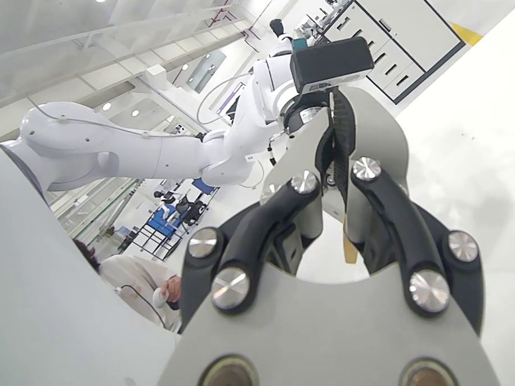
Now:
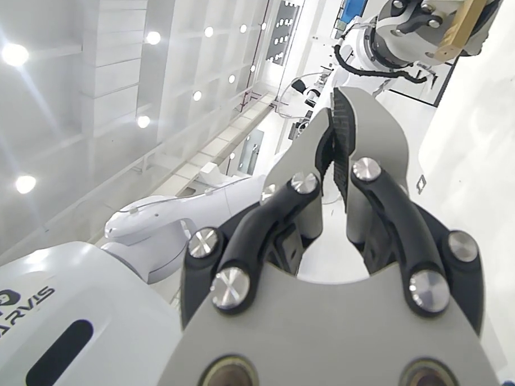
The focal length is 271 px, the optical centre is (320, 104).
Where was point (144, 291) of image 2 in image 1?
[39, 207]
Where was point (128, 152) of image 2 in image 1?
[73, 23]
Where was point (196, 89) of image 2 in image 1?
out of view
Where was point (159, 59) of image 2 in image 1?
out of view
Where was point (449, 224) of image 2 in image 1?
hidden
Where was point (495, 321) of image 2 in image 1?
hidden
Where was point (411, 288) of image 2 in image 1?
on the gripper
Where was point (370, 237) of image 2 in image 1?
on the gripper
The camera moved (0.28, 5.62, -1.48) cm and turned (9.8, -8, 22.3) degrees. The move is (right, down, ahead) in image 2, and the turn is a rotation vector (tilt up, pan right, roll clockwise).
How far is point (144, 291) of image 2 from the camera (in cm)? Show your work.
Match in image 1: (39, 207)
Lens distortion: too large to triangulate
Depth ≈ 31.9 cm
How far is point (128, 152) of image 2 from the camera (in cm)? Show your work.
Match in image 1: (73, 23)
Lens distortion: too large to triangulate
Depth ≈ 396.2 cm
